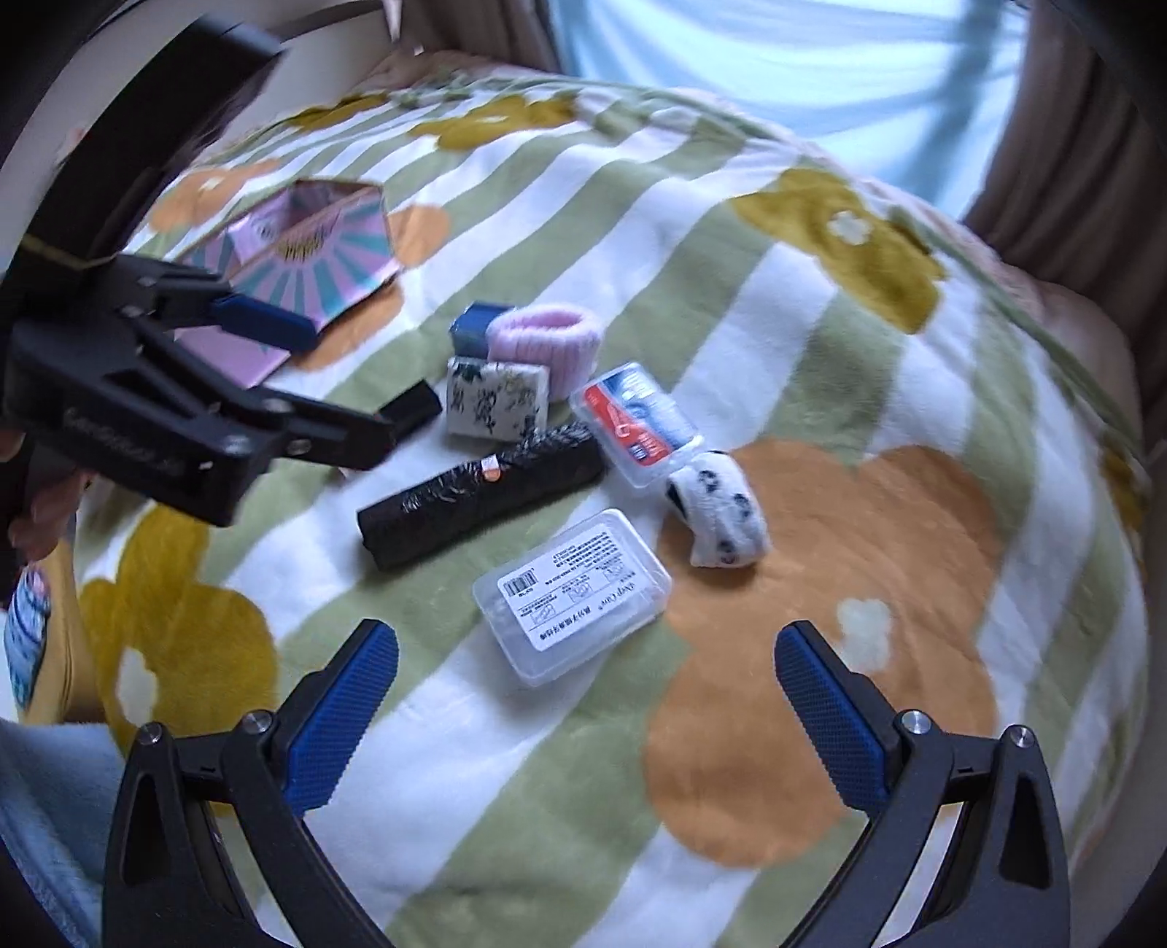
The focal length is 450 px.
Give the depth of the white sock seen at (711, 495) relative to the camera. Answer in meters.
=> Around 0.233 meters.
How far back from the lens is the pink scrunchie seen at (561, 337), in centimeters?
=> Depth: 25.9 centimeters.
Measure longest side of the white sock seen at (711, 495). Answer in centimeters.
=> 6.6 centimeters.
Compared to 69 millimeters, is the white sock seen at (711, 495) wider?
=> No
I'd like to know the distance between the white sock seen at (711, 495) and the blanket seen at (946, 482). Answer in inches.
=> Roughly 6.9 inches in a straight line.
